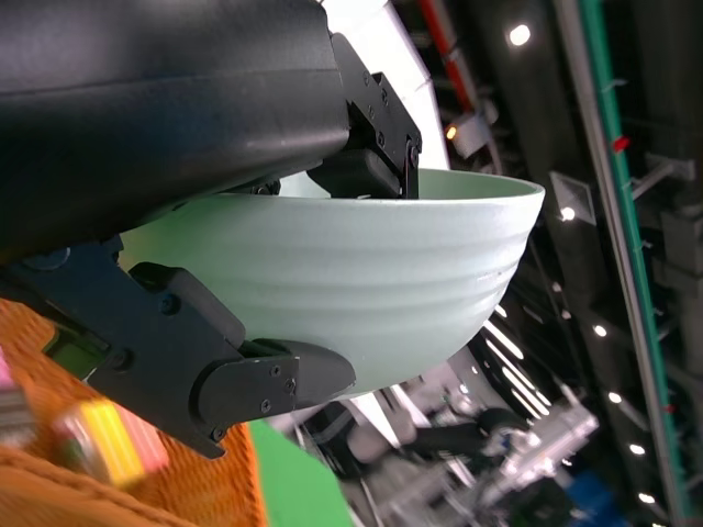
The depth at pixel (196, 230) is 0.09 m.
The camera's distance to pixel (528, 481) comes out to 2.48 m.
Taking depth into account, pixel (196, 230) and pixel (588, 269) are 5.18 m apart.
